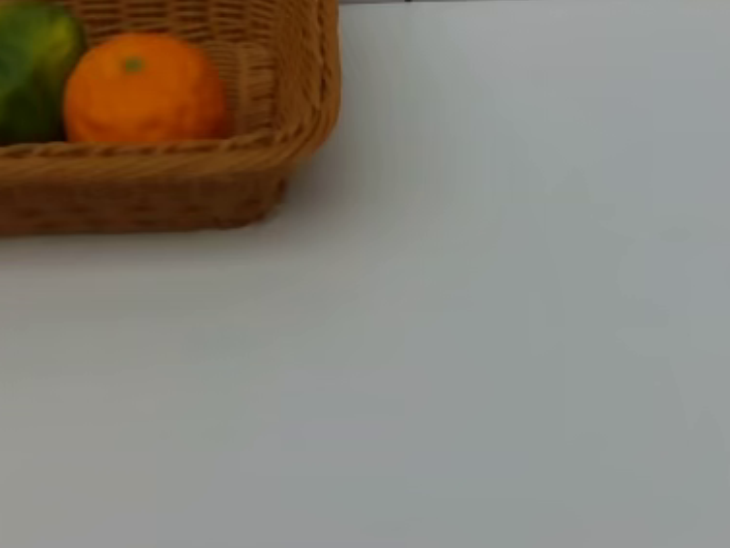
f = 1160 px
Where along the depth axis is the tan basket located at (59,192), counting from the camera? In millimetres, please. Looks like 508mm.
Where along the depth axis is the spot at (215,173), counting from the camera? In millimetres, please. Looks like 484mm.
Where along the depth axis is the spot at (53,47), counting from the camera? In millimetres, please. Looks like 541mm.
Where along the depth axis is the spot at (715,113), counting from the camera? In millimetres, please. Looks like 596mm.
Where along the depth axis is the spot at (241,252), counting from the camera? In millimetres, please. Looks like 537mm.
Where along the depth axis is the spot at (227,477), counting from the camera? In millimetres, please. Looks like 445mm.
